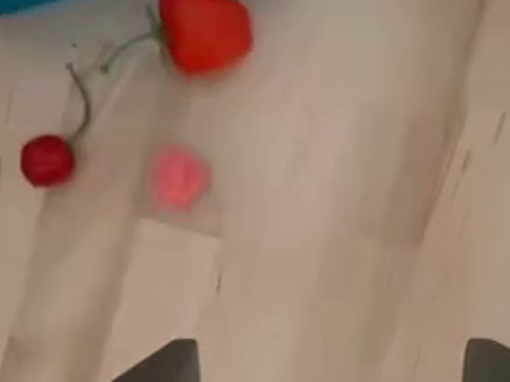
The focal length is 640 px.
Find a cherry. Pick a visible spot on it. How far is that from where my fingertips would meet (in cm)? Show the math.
Where the fingertips would meet: pixel (345, 359), depth ≈ 10.9 cm
Cherry: pixel (46, 162), depth ≈ 30.5 cm
Forward = object depth - fingertip depth = 30.5 - 10.9 = 19.6 cm
Right of the fingertips ≈ -12.4 cm
Down from the fingertips ≈ -6.1 cm
Total distance = sqrt(forward^2 + right^2 + down^2) = sqrt(19.6^2 + (-12.4)^2 + (-6.1)^2) = 24.0 cm
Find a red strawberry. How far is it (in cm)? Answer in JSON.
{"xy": [203, 26], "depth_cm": 27.9}
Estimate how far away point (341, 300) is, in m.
0.309
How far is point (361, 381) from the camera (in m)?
0.311
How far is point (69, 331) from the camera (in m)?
0.325
